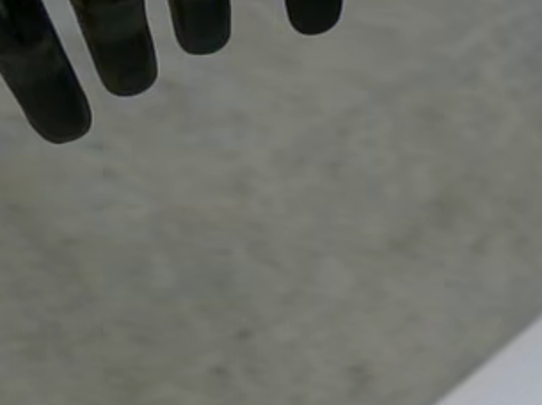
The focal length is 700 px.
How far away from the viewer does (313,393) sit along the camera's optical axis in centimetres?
64.6

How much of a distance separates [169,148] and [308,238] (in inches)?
6.14

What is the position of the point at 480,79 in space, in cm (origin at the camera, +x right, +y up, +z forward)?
(24.2, 14.1, 80.9)

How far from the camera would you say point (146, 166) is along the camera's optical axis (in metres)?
0.65

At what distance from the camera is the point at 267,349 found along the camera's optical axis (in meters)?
0.64

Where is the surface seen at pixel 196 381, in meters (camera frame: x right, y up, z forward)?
(-0.066, -0.160, 0.615)

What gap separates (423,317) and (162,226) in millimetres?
279

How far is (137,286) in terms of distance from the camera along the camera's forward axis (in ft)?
2.04

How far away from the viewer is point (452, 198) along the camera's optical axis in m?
0.76

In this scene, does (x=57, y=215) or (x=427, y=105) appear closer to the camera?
(x=57, y=215)

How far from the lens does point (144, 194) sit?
0.65 metres

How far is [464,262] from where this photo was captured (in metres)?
0.74

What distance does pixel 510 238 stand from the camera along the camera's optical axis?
30.21 inches

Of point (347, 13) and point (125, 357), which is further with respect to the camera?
point (347, 13)

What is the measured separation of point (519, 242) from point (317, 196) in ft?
0.82

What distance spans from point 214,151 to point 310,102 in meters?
0.12

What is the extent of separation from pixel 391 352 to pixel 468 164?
235 millimetres

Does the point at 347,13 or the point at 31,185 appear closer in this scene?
the point at 31,185

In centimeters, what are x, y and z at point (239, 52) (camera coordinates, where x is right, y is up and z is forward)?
(-2.9, 14.5, 71.5)

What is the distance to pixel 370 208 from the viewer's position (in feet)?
2.36

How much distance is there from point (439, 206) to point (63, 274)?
1.276 ft
